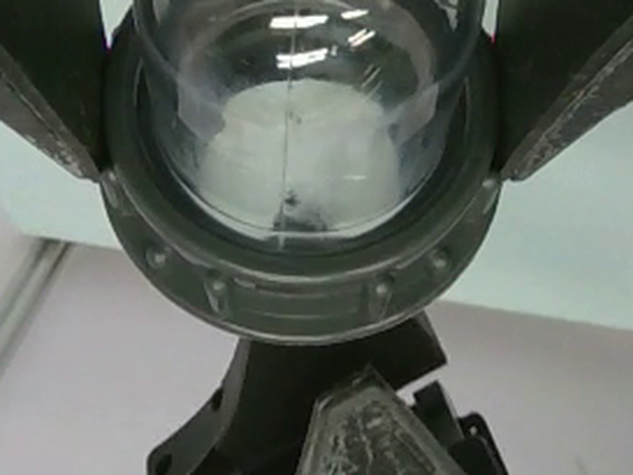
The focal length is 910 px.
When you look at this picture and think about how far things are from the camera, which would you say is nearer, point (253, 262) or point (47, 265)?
Of point (253, 262) and point (47, 265), nearest the camera position is point (253, 262).

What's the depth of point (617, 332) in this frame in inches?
Point (617, 332) has a depth from the camera of 33.0 inches.

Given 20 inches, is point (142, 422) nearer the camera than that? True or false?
false

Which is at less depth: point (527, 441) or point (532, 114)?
In the comparison between point (527, 441) and point (532, 114), the closer to the camera is point (532, 114).

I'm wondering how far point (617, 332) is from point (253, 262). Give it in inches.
The vector from point (253, 262) to point (617, 332) has a length of 30.1 inches.

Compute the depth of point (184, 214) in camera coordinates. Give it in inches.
From the lens, point (184, 214) is about 5.2 inches away.

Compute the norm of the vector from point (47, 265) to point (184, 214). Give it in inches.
The distance of point (47, 265) from point (184, 214) is about 36.4 inches.

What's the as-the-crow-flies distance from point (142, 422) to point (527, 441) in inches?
The real-world distance between point (142, 422) and point (527, 441) is approximately 14.3 inches.

